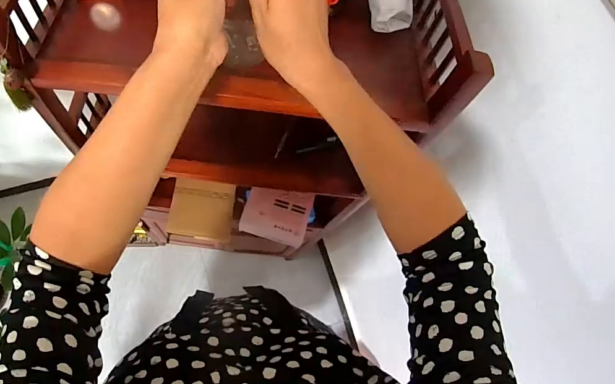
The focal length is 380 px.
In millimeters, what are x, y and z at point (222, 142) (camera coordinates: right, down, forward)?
(-148, -87, 649)

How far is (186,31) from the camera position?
9.76 inches

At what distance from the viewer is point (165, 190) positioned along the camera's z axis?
86.3 centimetres

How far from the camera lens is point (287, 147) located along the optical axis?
27.85 inches

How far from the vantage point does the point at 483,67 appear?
13.33 inches

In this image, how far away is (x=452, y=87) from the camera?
15.10 inches

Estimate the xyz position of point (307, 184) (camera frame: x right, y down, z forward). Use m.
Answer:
(0.000, -0.013, 0.691)

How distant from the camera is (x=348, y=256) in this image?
4.625 feet

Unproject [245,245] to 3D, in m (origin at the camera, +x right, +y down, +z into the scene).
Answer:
(-0.201, 0.179, 1.254)

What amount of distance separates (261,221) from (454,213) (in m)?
0.537

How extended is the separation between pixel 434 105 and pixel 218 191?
60.7 cm

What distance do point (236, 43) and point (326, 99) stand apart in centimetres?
13.1

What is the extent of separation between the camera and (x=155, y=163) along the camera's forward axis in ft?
0.949

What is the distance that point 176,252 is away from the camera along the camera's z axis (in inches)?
57.03

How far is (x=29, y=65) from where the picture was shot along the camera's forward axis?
1.139 ft
